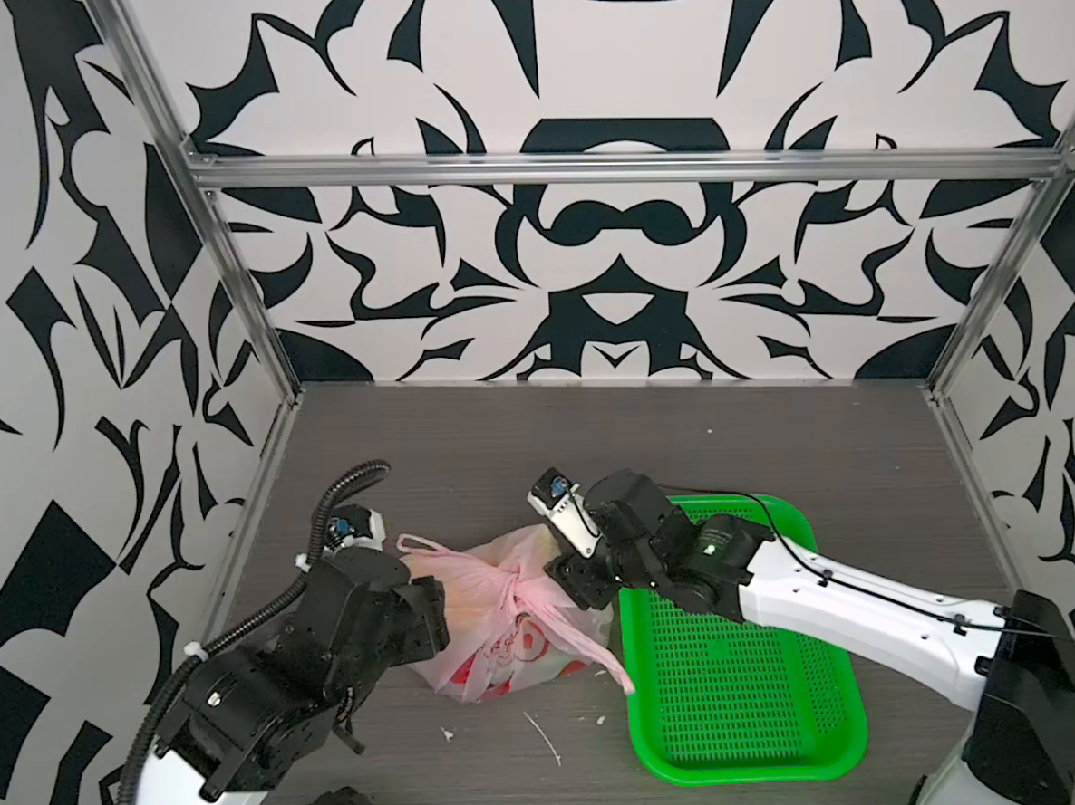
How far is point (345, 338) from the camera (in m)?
1.211
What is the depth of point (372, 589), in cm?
48.5
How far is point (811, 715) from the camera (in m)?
0.855
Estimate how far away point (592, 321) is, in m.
1.190
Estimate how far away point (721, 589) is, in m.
0.561
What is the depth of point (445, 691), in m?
0.830
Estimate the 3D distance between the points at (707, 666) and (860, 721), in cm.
20.2
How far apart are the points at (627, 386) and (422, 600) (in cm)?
81.3
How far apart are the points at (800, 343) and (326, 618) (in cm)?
100.5
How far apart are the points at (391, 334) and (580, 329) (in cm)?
33.6
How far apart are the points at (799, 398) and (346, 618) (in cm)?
100.6
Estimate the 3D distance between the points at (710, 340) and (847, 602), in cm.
79.0
